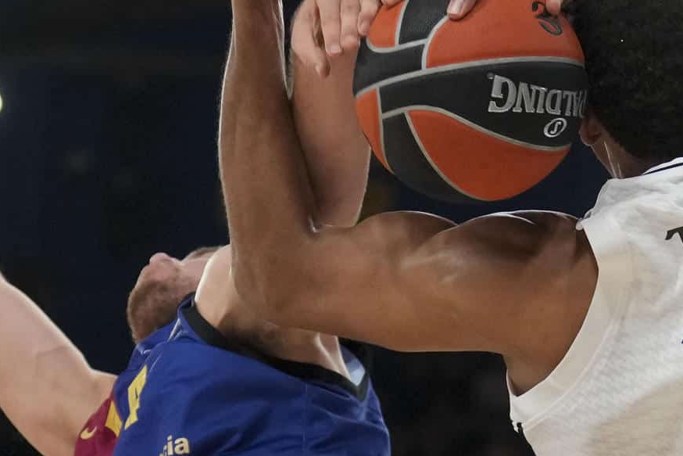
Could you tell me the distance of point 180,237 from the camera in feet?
42.4

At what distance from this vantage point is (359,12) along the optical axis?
2.05 m

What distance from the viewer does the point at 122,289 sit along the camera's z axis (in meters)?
12.9

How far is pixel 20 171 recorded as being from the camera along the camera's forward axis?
43.7 feet

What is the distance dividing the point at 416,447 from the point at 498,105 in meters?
9.83

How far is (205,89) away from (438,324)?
11.1 meters

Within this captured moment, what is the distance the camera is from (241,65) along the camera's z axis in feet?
6.98

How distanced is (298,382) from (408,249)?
3.10 ft

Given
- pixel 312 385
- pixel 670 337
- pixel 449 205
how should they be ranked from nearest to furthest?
1. pixel 670 337
2. pixel 312 385
3. pixel 449 205

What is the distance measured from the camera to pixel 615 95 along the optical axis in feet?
6.77

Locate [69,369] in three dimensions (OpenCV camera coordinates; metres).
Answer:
(-0.59, 0.31, 3.59)

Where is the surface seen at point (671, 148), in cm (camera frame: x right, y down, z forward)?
(43, -10, 210)

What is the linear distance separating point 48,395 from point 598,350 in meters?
1.92

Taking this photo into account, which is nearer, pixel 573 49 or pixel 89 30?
pixel 573 49

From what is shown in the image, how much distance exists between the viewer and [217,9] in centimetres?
1275

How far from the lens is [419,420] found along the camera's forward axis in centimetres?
1185

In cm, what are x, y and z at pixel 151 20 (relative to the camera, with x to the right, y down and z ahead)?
(-151, -165, 1304)

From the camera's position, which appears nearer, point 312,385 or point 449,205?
point 312,385

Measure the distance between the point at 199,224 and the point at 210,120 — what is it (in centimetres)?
85

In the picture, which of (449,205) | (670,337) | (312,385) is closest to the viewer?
(670,337)

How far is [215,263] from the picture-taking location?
306 centimetres

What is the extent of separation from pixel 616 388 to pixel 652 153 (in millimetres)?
348
